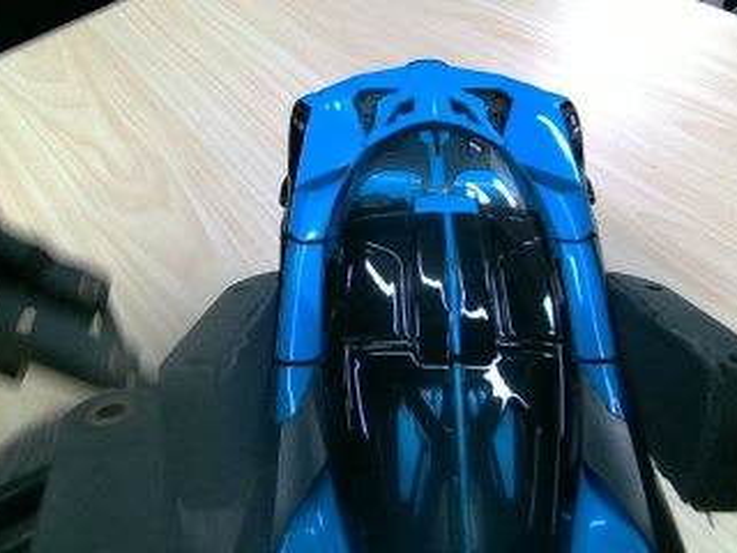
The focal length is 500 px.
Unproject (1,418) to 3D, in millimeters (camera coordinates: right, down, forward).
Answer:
(-156, 60, 219)

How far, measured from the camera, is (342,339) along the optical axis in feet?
0.260

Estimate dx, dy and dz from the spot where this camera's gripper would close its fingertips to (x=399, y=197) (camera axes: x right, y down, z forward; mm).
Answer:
(-9, -22, -25)

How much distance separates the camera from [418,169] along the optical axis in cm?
9.0

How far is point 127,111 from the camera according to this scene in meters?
0.327

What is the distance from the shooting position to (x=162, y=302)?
240mm

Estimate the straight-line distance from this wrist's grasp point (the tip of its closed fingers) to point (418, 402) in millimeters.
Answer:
39

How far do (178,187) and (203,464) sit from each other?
24.3 cm

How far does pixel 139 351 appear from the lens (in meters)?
0.228

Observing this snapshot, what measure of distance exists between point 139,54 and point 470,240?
36.6 centimetres

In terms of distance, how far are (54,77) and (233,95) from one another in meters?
0.146

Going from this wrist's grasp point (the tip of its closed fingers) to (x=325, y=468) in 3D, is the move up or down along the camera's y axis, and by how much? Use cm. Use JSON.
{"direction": "down", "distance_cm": 2.0}

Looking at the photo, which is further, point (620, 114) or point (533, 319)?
point (620, 114)

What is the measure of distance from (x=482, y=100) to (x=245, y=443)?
74 millimetres

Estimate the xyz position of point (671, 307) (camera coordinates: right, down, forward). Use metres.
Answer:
(0.048, 0.005, 0.077)

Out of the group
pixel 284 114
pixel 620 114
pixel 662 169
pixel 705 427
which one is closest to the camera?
pixel 705 427

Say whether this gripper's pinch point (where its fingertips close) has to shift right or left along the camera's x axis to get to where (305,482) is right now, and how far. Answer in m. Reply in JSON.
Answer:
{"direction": "left", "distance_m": 0.024}

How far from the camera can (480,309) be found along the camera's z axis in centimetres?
7.7

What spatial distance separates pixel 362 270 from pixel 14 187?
306 mm

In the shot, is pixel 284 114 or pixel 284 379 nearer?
pixel 284 379

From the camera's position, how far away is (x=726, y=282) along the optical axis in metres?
0.203

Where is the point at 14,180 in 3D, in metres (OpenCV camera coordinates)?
(-0.209, -0.057, 0.306)

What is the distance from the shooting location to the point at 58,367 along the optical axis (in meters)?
0.129

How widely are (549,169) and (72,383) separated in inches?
5.03

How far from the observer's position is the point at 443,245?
0.081 m

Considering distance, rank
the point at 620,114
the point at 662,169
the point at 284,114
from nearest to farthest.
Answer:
the point at 662,169, the point at 620,114, the point at 284,114
